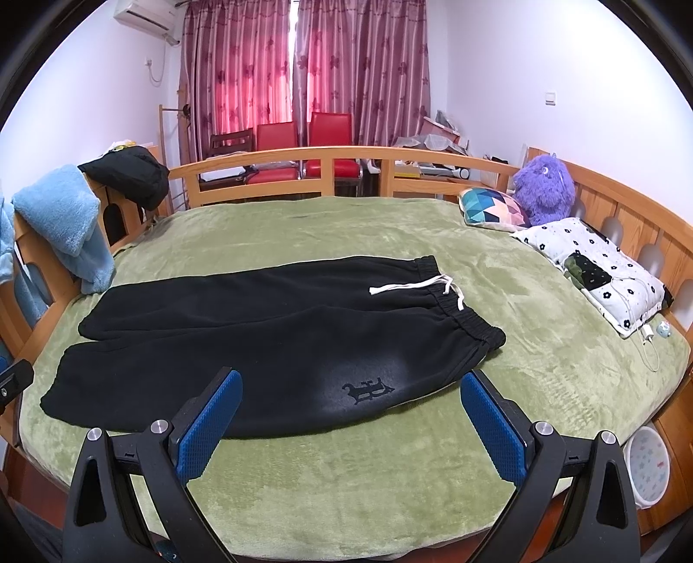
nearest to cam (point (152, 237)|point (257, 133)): point (152, 237)
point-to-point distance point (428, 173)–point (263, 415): 205 centimeters
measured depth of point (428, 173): 188 centimeters
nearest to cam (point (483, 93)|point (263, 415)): point (263, 415)
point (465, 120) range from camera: 178 centimeters
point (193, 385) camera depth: 36 centimeters
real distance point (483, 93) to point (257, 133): 191 centimeters
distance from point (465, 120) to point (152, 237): 239 centimeters
